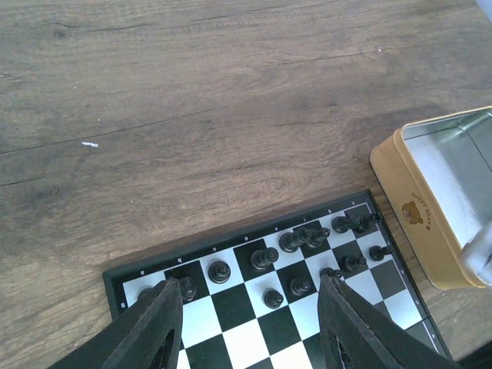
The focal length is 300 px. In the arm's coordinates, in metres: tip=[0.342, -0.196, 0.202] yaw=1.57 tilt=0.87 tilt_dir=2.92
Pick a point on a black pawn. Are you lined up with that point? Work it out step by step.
Black pawn: pixel (262, 257)
Where the gripper would land if it went straight down: (199, 310)
Gap right in the picture: about 0.048 m
Gap up in the picture: about 0.040 m
Picture right, in the arm's axes = (cos(yaw), sin(yaw)) = (cos(1.57), sin(1.57)) = (0.001, 1.000)
Picture up, in the arm's axes = (-sin(yaw), cos(yaw)) = (-1.000, 0.001)
Move = gap right * picture right + gap up * picture up = 0.048 * (0.001, 1.000) + 0.040 * (-1.000, 0.001) = (-0.040, 0.048) m
Target = tip + move = (0.342, -0.196) + (-0.040, 0.048) = (0.302, -0.148) m
Length of the move = sqrt((-0.040)^2 + 0.048^2) = 0.062 m
Lined up (within 0.02 m)? 0.062 >= 0.02, so no
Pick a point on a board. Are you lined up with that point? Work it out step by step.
Board: pixel (231, 330)
Where the gripper would land if it went straight down: (199, 310)
Gap right in the picture: about 0.028 m
Gap up in the picture: about -0.016 m
Picture right, in the arm's axes = (cos(yaw), sin(yaw)) = (cos(1.57), sin(1.57)) = (0.001, 1.000)
Picture up, in the arm's axes = (-sin(yaw), cos(yaw)) = (-1.000, 0.001)
Move = gap right * picture right + gap up * picture up = 0.028 * (0.001, 1.000) + (-0.016) * (-1.000, 0.001) = (0.016, 0.028) m
Target = tip + move = (0.342, -0.196) + (0.016, 0.028) = (0.358, -0.168) m
Length of the move = sqrt(0.016^2 + 0.028^2) = 0.032 m
Lined up (within 0.02 m)? 0.032 >= 0.02, so no
